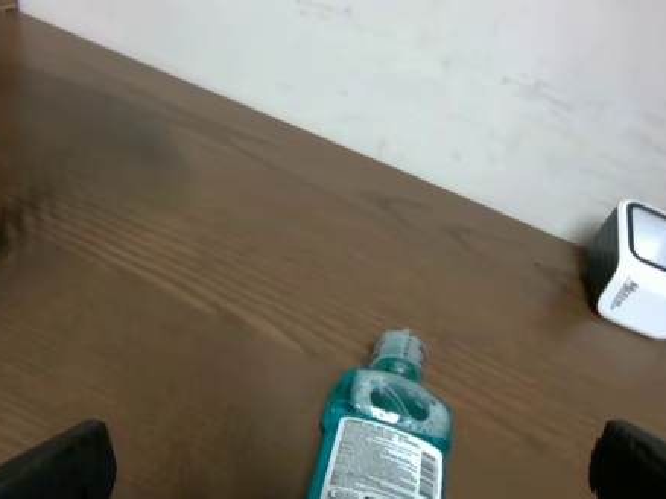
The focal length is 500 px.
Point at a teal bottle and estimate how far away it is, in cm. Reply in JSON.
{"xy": [371, 455], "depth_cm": 23.7}
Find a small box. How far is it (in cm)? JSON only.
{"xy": [645, 273], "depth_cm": 46.0}
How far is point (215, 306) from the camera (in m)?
0.331
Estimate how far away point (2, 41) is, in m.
0.527
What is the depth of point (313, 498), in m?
0.221
